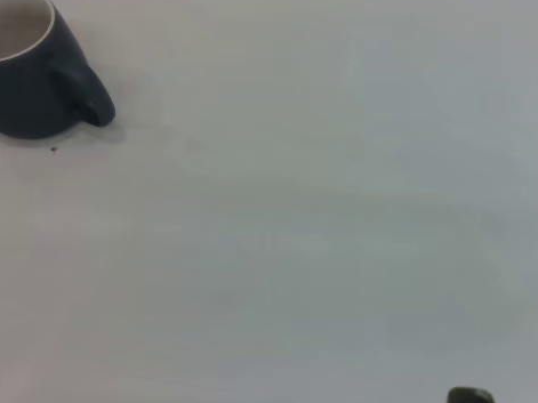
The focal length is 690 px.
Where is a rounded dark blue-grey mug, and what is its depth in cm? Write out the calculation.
Pixel: (50, 91)
Endpoints: (57, 9), (57, 134)
Size in pixels = 134 − 9 = 125 px
Real size ≈ 9.6 cm
Distance = focal length × real size ÷ size in pixels = 690 × 9.6 ÷ 125 = 53.0 cm
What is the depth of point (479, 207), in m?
0.538
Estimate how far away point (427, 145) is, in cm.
56.4
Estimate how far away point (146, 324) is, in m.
0.484
